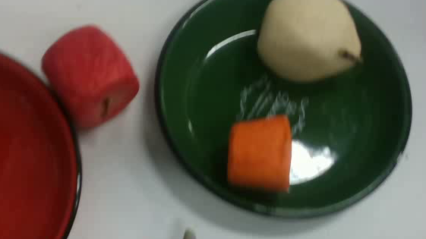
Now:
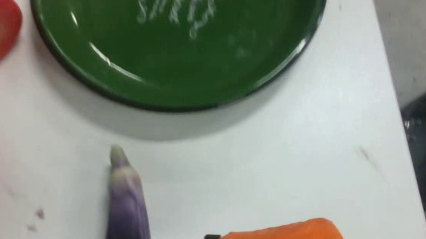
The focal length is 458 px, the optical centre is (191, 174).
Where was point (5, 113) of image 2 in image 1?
[100, 168]
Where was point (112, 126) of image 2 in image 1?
[190, 204]
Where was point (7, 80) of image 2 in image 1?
[109, 139]
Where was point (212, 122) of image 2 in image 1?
[279, 225]
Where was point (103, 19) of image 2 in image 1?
[206, 109]
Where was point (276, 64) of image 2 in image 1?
[350, 192]
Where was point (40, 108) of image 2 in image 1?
[131, 172]
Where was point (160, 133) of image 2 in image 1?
[231, 223]
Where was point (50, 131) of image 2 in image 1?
[135, 195]
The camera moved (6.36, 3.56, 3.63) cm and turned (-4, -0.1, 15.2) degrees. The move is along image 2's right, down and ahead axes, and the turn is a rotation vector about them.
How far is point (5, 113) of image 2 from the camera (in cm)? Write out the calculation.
In image 1: (100, 168)
Lens distortion: small
Corrected for the turn = (100, 168) rotated by (4, 0.1, -15.2) degrees = (98, 160)
Parallax in x = 98 - 5 = 93 px
Pixels from centre = 98 - 191 = -93 px
Depth = (focal length * move right - pixels from centre * move ahead) / parallax = (458 * 6.36 - (-93) * 3.63) / 93 = (2912.88 - (-337.59)) / 93 = 3250.47 / 93 = 35.0 cm
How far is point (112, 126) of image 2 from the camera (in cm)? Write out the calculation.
In image 1: (190, 204)
Lens distortion: small
Corrected for the turn = (190, 204) rotated by (4, 0.1, -15.2) degrees = (194, 171)
Parallax in x = 194 - 112 = 82 px
Pixels from centre = 194 - 191 = 3 px
Depth = (focal length * move right - pixels from centre * move ahead) / parallax = (458 * 6.36 - 3 * 3.63) / 82 = (2912.88 - 10.89) / 82 = 2901.99 / 82 = 35.4 cm
